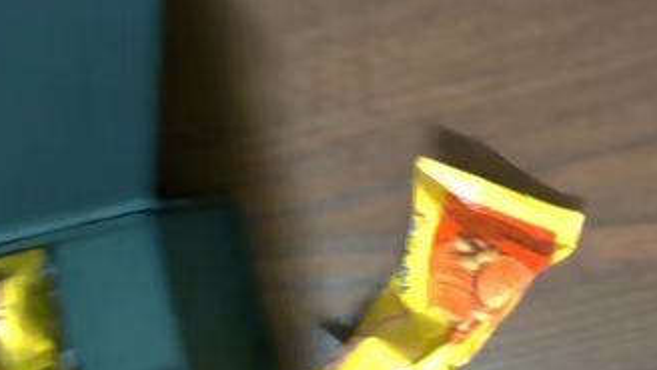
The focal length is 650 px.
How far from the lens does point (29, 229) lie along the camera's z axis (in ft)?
0.711

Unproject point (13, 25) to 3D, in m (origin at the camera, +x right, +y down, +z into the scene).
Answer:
(-0.134, -0.068, 0.270)

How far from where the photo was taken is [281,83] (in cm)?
28.6

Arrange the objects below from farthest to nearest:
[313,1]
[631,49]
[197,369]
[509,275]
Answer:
[313,1] → [631,49] → [509,275] → [197,369]

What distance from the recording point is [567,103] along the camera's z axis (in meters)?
0.264

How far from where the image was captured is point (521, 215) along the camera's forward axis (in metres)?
0.247

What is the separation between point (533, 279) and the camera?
26.6 centimetres

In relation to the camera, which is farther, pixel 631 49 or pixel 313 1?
pixel 313 1

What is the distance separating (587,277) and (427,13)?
0.123m

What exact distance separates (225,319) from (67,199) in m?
0.075

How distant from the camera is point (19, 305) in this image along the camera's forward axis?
11.11 inches

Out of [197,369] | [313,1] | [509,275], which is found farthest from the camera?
[313,1]

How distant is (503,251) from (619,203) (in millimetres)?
54

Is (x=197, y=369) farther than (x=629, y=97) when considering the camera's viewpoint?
No

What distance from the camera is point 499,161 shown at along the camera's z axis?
0.882 feet

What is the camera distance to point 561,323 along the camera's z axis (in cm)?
26.4

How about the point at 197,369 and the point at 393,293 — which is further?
the point at 393,293

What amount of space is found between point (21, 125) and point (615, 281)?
0.238 m

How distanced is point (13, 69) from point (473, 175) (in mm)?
192

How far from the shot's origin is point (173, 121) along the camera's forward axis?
296 mm

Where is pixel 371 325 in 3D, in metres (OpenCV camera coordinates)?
(0.017, 0.055, 0.254)

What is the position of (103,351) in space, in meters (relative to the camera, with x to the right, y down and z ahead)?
(-0.108, 0.080, 0.299)

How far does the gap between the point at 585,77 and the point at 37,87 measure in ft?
0.700
